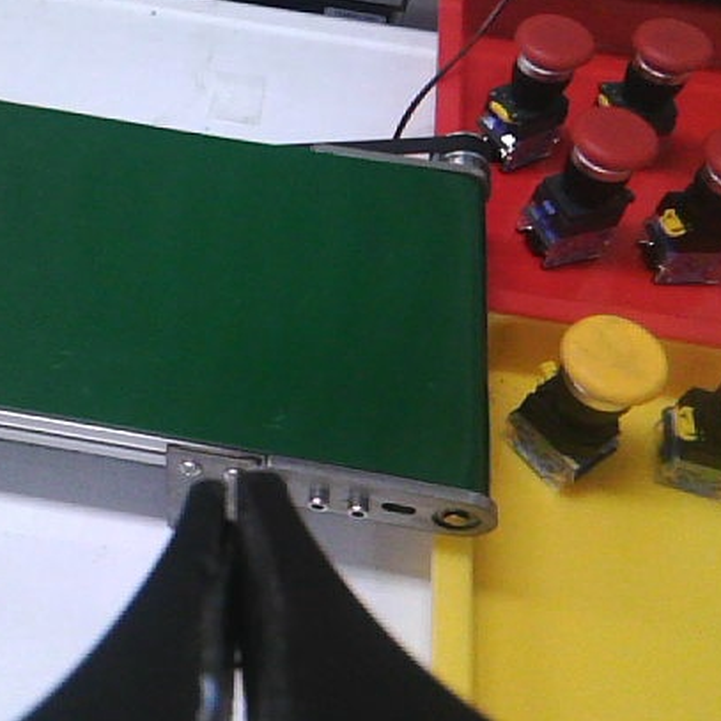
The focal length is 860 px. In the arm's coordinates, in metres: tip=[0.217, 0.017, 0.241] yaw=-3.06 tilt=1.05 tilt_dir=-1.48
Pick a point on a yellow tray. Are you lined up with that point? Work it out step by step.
Yellow tray: at (626, 612)
Where the gripper would land, going straight down: below the picture
Offset right in the picture ≈ 0.143 m
Offset up in the picture ≈ 0.070 m
Picture right, in the arm's axes = (cos(yaw), sin(yaw)) = (cos(-3.06), sin(-3.06)) = (-0.997, -0.082)
Picture up, in the arm's axes = (-sin(yaw), cos(yaw)) = (0.082, -0.997)
Move = offset right * picture right + offset up * picture up = 0.143 * (-0.997, -0.082) + 0.070 * (0.082, -0.997) = (-0.137, -0.082) m
Goal = tip + move = (0.217, 0.017) + (-0.137, -0.082) = (0.080, -0.065) m
Length of the move = sqrt((-0.137)^2 + (-0.082)^2) = 0.160 m
Lined up (within 0.02 m)? 0.160 >= 0.02, so no
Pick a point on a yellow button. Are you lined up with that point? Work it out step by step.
Yellow button: at (613, 362)
Where the gripper would land, going straight down: below the picture
Offset right in the picture ≈ 0.134 m
Offset up in the picture ≈ 0.132 m
Picture right, in the arm's axes = (cos(yaw), sin(yaw)) = (cos(-3.06), sin(-3.06)) = (-0.997, -0.082)
Picture up, in the arm's axes = (-sin(yaw), cos(yaw)) = (0.082, -0.997)
Move = offset right * picture right + offset up * picture up = 0.134 * (-0.997, -0.082) + 0.132 * (0.082, -0.997) = (-0.123, -0.143) m
Goal = tip + move = (0.217, 0.017) + (-0.123, -0.143) = (0.094, -0.126) m
Length of the move = sqrt((-0.123)^2 + (-0.143)^2) = 0.189 m
Lined up (within 0.02 m)? 0.189 >= 0.02, so no
